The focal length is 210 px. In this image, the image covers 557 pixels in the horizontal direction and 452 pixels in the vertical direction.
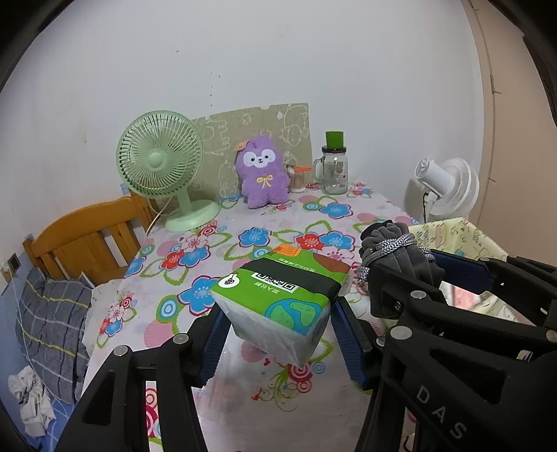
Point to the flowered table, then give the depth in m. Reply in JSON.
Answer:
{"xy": [216, 250], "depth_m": 0.440}

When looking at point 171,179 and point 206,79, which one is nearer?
point 171,179

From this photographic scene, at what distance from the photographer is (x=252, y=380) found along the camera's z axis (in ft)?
0.689

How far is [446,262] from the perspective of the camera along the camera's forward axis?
0.105m

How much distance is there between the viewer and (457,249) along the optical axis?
0.277 m

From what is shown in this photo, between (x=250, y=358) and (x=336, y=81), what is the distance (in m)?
0.775

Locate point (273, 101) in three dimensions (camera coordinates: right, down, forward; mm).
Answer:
(-22, -440, 560)

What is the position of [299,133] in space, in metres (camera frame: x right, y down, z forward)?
(0.061, -0.357, 0.631)

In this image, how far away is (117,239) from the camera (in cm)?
64.8

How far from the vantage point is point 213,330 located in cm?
8.0

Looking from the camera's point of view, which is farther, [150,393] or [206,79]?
[206,79]

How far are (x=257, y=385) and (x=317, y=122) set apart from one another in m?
0.711

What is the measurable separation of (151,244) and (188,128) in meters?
0.310

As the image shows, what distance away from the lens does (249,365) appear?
22.7cm

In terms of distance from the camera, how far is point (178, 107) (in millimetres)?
505

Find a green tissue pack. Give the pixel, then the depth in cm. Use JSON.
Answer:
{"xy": [282, 298], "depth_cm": 9.0}

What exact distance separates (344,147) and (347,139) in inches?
6.15

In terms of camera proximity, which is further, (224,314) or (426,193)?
(426,193)

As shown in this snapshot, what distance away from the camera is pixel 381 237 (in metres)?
0.122
